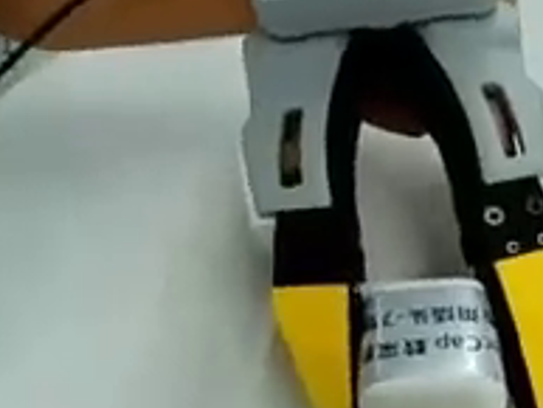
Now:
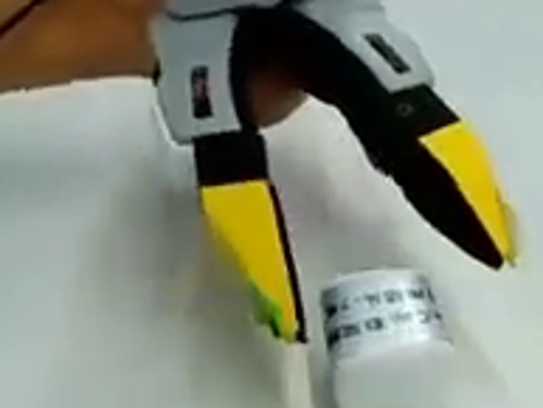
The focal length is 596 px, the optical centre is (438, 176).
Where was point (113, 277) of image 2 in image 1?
[183, 253]
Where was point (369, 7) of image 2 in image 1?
moved
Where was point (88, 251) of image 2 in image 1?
[162, 224]
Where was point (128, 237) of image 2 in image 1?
[204, 212]
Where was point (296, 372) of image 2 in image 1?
hidden
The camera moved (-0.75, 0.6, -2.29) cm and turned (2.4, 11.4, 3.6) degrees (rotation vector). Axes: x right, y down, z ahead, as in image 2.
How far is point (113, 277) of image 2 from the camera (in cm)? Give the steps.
In image 1: (183, 253)
Lens distortion: too large to triangulate
Depth ≈ 22.7 cm
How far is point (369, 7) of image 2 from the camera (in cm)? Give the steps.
In image 1: it moved, so can't triangulate
Depth ≈ 23.5 cm
